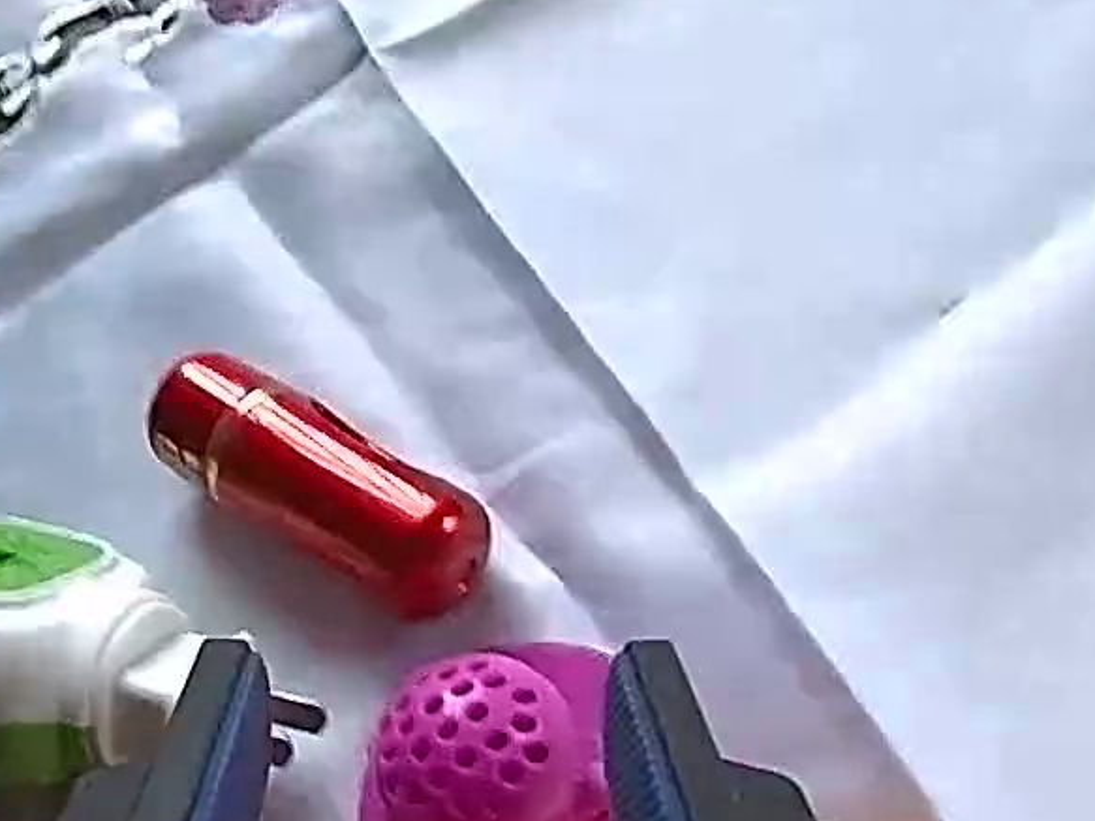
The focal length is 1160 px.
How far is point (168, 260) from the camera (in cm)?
26.7
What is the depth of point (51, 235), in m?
0.283
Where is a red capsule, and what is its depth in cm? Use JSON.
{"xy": [320, 480], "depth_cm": 19.9}
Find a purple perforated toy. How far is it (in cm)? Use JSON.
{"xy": [489, 808], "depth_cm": 14.4}
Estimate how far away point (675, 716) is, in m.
0.102
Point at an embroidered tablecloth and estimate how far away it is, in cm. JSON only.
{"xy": [1024, 216], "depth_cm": 20.8}
